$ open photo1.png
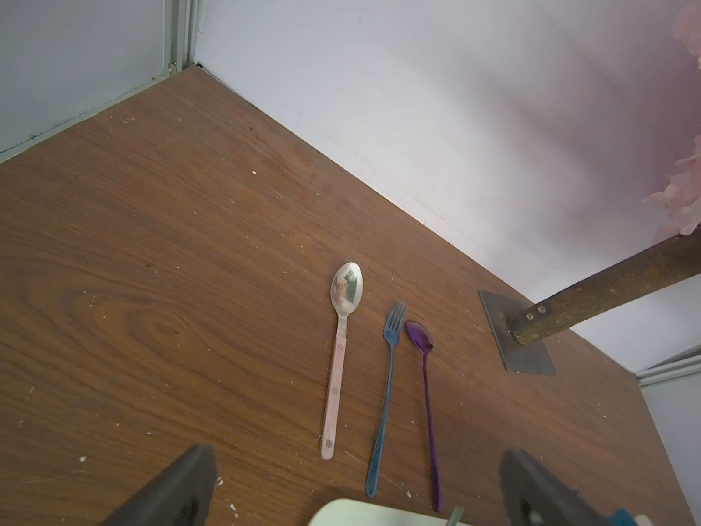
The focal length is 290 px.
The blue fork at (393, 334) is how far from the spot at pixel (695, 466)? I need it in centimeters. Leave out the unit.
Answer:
81.1
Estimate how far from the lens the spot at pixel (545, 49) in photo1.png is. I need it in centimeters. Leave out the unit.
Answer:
41.7
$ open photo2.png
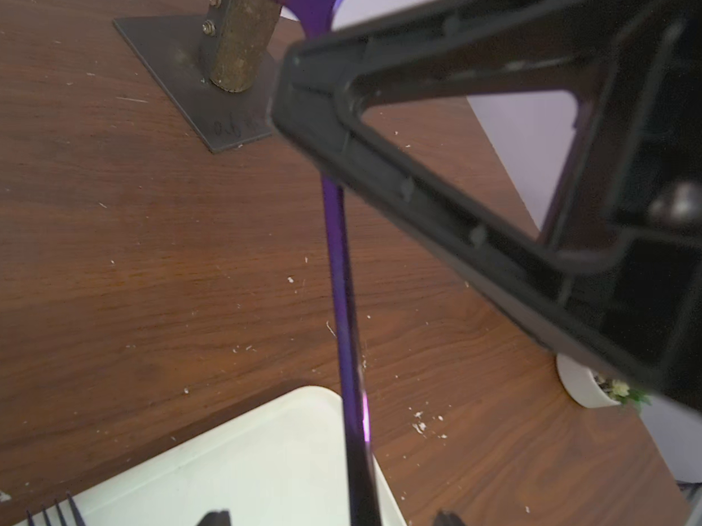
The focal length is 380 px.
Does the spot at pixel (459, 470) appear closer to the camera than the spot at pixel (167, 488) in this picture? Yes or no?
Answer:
No
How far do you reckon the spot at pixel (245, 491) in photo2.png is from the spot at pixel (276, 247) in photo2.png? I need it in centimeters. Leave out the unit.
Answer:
19.5
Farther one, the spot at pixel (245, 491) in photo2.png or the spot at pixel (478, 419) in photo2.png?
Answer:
spot at pixel (478, 419) in photo2.png
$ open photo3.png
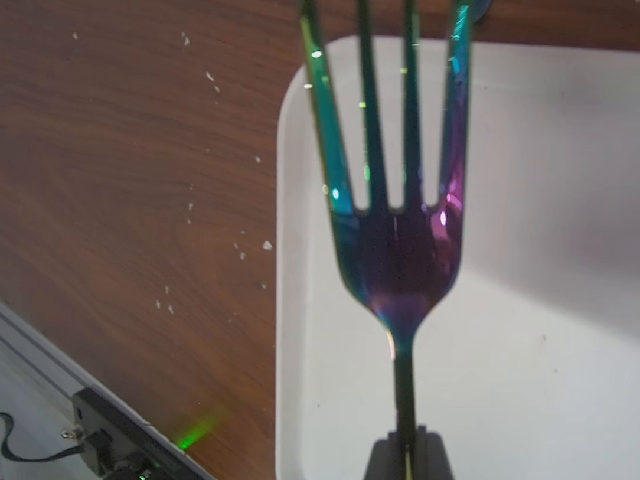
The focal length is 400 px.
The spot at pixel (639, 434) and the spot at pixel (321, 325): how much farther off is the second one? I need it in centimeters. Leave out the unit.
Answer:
7.0
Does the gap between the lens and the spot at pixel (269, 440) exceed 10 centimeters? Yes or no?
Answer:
Yes
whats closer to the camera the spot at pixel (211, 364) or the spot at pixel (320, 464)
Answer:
spot at pixel (320, 464)
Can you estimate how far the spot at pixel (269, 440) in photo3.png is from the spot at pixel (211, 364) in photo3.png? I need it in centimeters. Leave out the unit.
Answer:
5.4
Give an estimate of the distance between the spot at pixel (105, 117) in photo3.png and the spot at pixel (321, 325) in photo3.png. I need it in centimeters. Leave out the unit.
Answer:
17.2
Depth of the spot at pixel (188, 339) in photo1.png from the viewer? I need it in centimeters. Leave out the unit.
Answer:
27.4
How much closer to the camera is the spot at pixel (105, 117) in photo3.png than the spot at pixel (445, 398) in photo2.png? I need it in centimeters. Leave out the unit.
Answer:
13.1
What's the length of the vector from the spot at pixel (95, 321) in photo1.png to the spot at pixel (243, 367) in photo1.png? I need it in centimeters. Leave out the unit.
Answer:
12.6
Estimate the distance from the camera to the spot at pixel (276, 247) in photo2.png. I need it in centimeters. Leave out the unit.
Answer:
35.4
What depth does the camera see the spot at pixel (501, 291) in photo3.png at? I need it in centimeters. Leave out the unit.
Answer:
12.7
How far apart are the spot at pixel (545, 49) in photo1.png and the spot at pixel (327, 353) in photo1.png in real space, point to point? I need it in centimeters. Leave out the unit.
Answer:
47.5
